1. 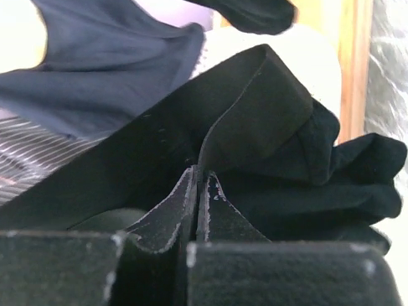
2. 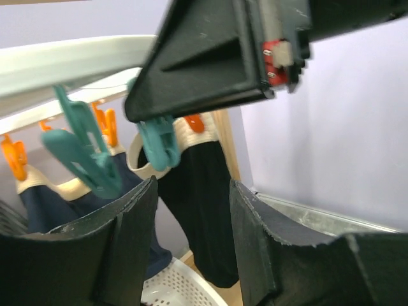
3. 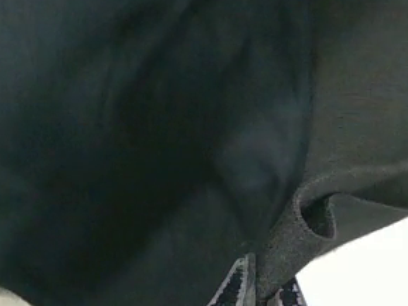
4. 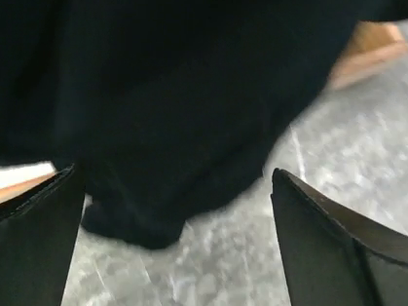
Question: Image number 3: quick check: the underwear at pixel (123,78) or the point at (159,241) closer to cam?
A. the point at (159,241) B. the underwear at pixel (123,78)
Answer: B

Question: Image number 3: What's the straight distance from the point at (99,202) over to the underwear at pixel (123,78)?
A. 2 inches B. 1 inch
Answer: A

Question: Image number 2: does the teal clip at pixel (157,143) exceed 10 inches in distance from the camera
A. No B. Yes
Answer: A

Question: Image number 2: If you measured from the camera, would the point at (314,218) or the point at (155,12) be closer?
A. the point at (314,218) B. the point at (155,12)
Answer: B

